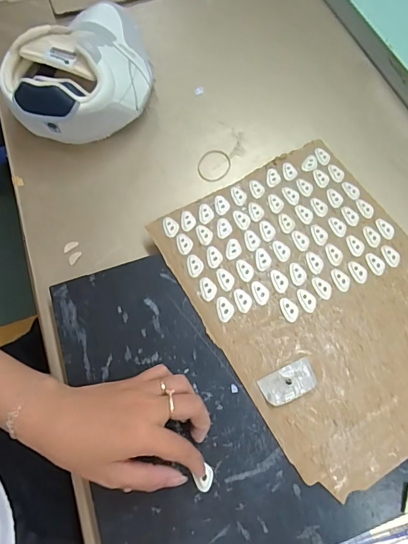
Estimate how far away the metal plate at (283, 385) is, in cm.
36.2
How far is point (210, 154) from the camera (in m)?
0.498
